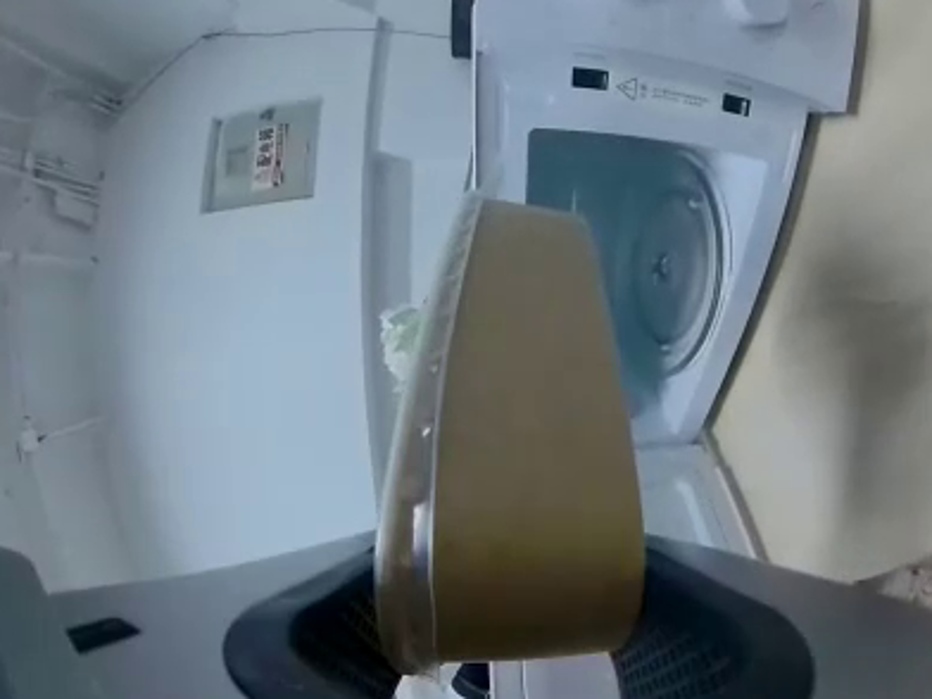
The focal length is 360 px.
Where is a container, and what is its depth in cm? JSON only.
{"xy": [512, 455], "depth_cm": 7.9}
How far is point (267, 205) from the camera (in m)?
1.19
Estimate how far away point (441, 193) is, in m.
1.35
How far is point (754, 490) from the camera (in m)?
0.30
